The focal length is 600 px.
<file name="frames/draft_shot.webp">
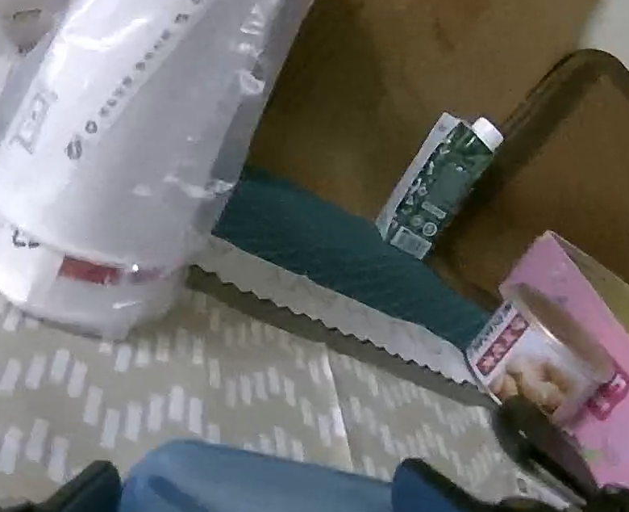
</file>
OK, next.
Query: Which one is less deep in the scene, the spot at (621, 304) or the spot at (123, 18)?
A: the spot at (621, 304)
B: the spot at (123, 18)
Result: B: the spot at (123, 18)
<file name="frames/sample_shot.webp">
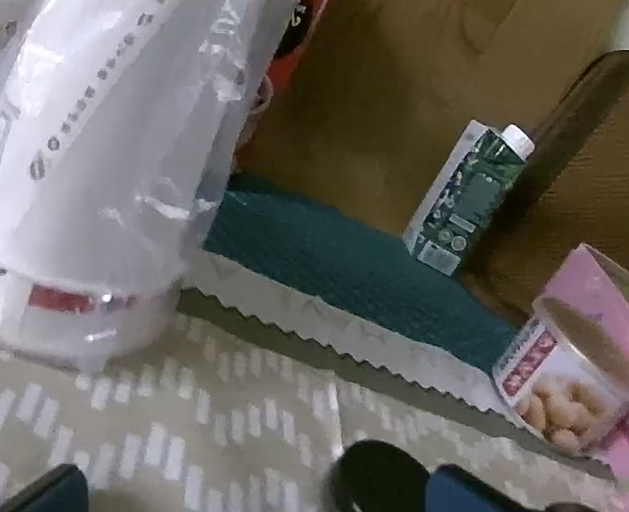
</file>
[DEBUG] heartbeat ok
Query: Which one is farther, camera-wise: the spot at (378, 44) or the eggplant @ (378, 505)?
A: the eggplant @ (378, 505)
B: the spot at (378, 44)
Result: B: the spot at (378, 44)
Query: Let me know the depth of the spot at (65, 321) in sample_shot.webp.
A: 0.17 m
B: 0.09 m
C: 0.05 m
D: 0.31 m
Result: A: 0.17 m
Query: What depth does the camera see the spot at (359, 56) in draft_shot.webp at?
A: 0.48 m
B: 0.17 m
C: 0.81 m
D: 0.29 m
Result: A: 0.48 m
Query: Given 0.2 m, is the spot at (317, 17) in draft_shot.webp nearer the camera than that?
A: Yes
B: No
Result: B: No
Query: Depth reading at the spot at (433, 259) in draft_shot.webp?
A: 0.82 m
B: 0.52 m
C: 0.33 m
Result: B: 0.52 m
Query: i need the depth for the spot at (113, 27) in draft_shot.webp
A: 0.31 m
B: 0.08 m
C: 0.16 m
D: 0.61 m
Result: C: 0.16 m
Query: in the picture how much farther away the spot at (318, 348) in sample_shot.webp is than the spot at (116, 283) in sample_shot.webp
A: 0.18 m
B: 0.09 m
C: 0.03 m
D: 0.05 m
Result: B: 0.09 m
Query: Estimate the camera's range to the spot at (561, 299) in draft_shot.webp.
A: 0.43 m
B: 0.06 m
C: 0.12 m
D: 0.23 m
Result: A: 0.43 m
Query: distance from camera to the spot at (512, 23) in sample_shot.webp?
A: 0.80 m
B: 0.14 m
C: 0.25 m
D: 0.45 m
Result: D: 0.45 m
